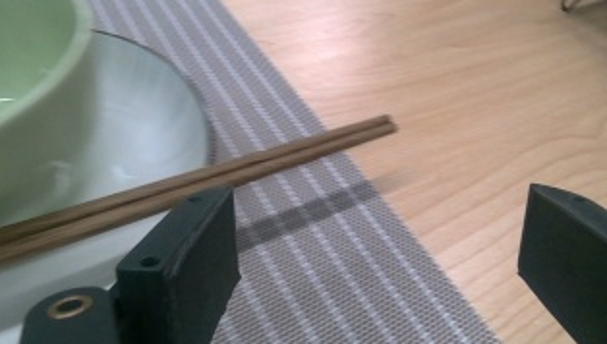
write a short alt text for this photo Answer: a robot gripper's dark fingers near brown chopsticks resting on a pale plate beside a green bowl.
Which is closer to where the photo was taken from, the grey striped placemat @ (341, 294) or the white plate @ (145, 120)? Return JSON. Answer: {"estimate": "grey striped placemat"}
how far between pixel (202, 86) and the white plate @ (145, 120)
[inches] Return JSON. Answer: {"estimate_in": 2.1}
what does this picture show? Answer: it's a close-up of a place setting with a green bowl, a pale plate and a pair of brown chopsticks on a grey striped placemat, with the gripper's dark fingers in front.
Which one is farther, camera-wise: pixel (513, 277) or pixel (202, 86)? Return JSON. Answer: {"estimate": "pixel (202, 86)"}
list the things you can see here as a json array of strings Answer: ["green bowl", "pale plate", "brown chopsticks", "grey striped placemat", "wooden table", "dark gripper fingers"]
